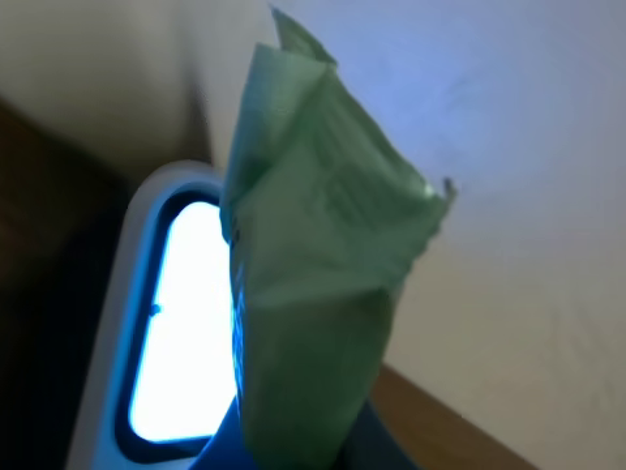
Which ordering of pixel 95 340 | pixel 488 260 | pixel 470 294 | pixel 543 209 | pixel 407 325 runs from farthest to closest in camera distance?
pixel 407 325
pixel 470 294
pixel 488 260
pixel 543 209
pixel 95 340

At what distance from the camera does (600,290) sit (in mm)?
259

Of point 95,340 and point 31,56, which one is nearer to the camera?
point 95,340

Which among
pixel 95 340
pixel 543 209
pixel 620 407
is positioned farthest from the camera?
pixel 620 407

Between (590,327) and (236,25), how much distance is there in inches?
11.44

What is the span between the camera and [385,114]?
176 millimetres

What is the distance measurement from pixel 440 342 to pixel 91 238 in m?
0.258

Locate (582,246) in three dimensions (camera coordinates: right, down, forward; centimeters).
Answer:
(14.1, 0.6, 22.8)

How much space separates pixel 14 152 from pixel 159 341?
4.74 inches

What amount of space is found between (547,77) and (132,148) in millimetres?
179

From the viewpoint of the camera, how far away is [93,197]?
0.650ft

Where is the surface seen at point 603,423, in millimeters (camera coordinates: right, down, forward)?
(292, 190, 439)

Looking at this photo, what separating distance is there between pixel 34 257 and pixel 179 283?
86 mm

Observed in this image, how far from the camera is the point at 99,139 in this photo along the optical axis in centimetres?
19.7

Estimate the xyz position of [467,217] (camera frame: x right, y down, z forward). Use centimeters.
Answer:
(7.8, -0.9, 22.0)

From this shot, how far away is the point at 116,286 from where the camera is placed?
0.113 meters

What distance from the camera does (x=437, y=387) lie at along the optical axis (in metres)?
0.405

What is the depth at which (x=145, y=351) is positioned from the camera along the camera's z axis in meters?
0.116

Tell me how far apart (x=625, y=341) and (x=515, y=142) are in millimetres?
212

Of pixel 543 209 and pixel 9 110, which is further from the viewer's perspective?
pixel 543 209

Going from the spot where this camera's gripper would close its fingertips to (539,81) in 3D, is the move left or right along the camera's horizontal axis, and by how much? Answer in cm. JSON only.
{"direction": "right", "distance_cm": 8.9}

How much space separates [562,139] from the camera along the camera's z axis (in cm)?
17.8

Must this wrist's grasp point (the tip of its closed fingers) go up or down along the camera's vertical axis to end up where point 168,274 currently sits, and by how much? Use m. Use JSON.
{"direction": "up", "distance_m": 0.023}

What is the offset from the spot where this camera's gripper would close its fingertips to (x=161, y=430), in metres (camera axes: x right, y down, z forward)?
(-0.039, 0.022, 0.024)

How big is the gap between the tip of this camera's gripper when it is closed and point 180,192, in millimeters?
66

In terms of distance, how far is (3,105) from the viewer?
0.581ft

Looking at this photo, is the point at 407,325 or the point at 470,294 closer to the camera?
the point at 470,294
